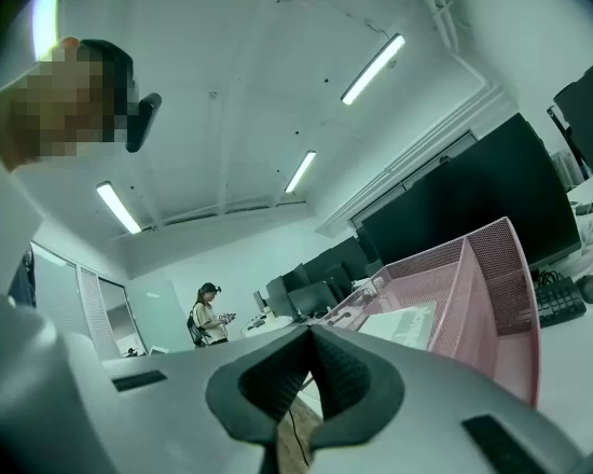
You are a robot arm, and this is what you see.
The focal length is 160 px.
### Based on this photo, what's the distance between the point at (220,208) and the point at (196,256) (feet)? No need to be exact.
4

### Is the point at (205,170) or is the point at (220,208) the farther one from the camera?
point at (220,208)

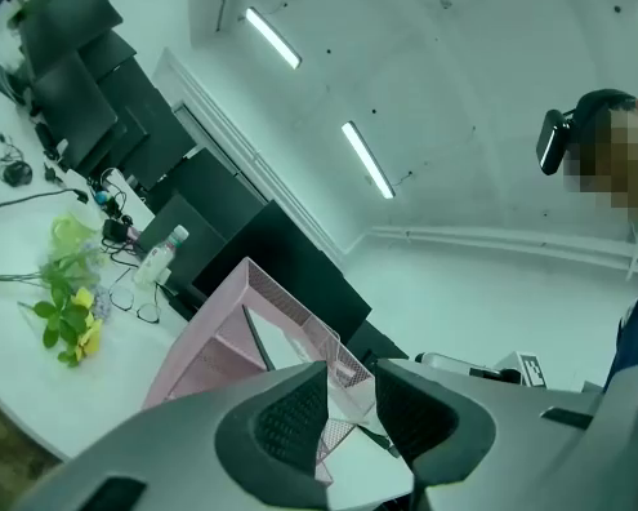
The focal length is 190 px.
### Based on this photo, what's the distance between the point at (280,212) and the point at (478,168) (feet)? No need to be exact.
8

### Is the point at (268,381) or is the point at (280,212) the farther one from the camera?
point at (280,212)

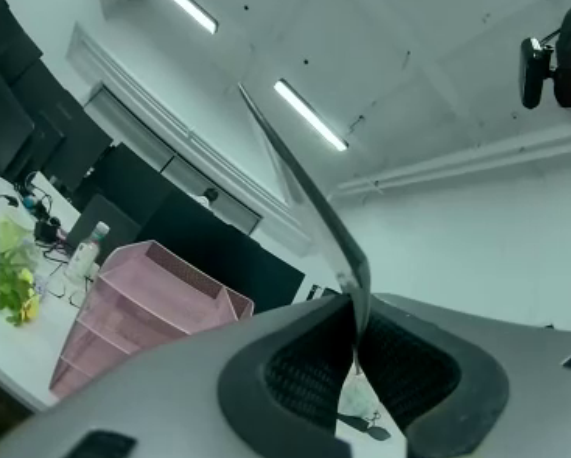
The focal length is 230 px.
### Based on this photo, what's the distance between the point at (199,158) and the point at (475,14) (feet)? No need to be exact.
12

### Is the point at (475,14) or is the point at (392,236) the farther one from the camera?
point at (392,236)

